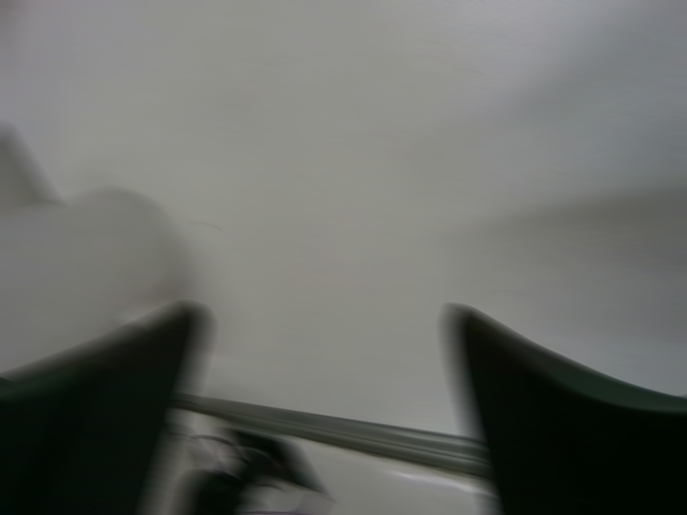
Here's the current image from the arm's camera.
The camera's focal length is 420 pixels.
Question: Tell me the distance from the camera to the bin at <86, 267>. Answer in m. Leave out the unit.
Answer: 0.478

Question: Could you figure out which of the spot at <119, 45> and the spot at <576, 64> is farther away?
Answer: spot at <119, 45>

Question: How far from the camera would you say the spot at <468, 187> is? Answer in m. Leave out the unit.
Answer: 0.293

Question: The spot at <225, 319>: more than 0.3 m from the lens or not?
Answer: Yes

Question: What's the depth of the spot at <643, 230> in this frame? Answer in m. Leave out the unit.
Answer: 0.243

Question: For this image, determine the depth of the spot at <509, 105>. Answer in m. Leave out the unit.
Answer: 0.254

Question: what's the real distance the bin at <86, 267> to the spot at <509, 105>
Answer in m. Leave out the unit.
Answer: 0.466

